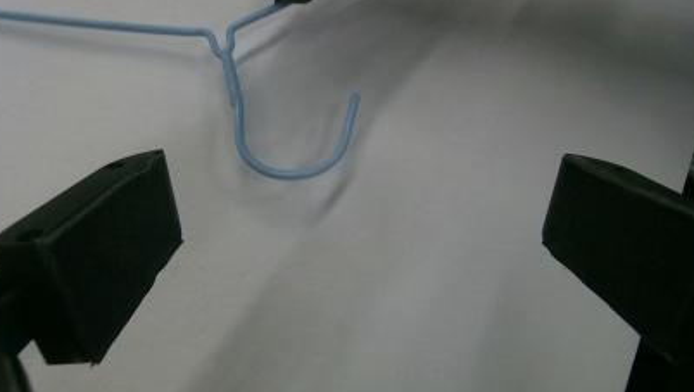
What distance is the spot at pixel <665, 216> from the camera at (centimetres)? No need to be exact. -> Somewhere near 6 centimetres.
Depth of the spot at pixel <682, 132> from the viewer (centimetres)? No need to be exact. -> 23 centimetres or so.
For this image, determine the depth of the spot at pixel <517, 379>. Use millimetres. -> The depth is 147 millimetres.
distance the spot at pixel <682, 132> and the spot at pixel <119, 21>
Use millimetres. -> I get 342 millimetres.
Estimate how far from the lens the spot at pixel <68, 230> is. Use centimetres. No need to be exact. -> Close to 6 centimetres.
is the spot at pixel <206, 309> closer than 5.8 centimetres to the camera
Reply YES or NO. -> NO
